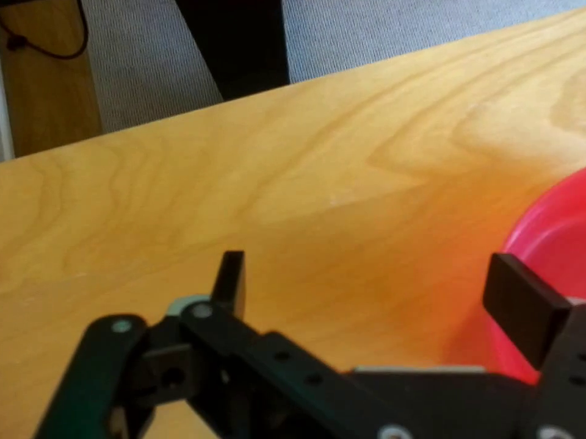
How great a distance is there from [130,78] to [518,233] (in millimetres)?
1067

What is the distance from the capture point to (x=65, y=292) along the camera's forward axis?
21.7cm

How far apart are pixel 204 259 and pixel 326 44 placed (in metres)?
0.952

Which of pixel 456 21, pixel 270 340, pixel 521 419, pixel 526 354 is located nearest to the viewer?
pixel 521 419

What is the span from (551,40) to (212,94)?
36.15 inches

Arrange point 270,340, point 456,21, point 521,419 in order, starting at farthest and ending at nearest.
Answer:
point 456,21, point 270,340, point 521,419

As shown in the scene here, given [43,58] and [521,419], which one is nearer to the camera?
[521,419]

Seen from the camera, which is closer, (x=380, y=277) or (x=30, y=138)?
(x=380, y=277)

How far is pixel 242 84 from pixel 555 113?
0.458m

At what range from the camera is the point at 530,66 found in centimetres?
22.0

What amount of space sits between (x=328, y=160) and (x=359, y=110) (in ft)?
0.096

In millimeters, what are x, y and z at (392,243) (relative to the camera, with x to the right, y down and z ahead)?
(47, 11, 213)

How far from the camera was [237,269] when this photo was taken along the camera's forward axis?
0.141 m

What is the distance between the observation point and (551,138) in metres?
0.215

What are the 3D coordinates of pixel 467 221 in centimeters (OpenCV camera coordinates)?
(8.2, 0.1, 21.2)

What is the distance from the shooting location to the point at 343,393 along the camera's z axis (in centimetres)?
7.8

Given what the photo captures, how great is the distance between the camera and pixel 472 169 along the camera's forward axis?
0.215m

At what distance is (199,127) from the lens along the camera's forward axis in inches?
8.84

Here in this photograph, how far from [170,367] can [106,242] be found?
4.96 inches

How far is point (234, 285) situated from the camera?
0.431 feet

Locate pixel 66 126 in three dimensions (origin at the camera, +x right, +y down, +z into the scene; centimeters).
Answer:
(-55.2, -22.6, 107.4)

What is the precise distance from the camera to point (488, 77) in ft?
0.723

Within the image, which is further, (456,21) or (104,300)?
(456,21)
